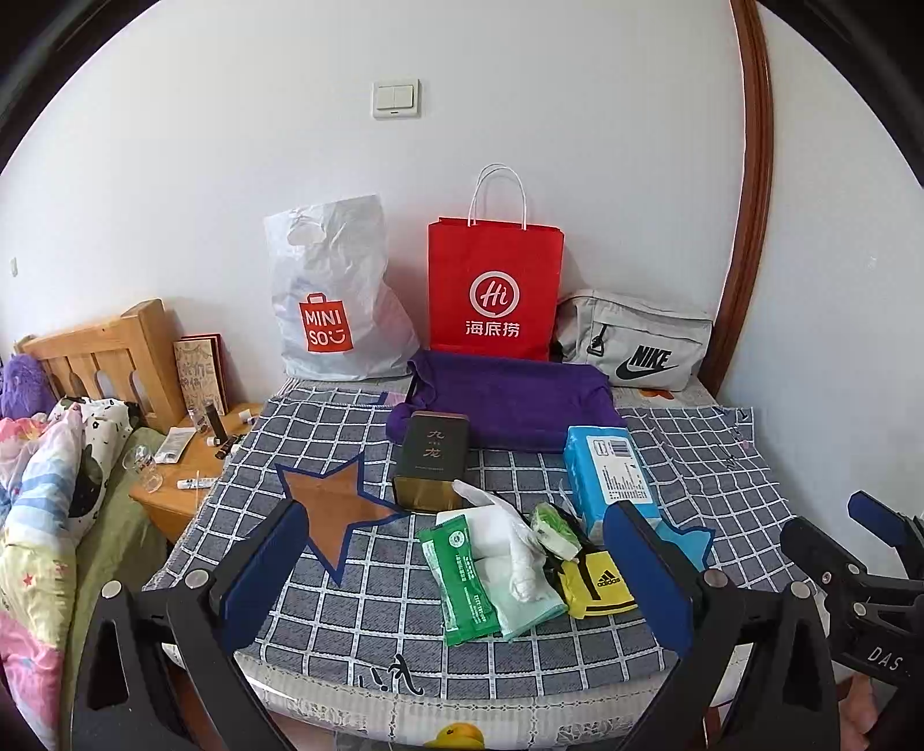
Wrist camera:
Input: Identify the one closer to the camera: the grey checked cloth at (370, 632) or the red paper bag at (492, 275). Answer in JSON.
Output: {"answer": "grey checked cloth"}
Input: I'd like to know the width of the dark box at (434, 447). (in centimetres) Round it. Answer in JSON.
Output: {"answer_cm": 8}
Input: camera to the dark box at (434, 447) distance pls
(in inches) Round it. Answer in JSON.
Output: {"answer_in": 16}
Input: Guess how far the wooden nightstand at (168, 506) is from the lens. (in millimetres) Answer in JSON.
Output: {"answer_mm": 549}
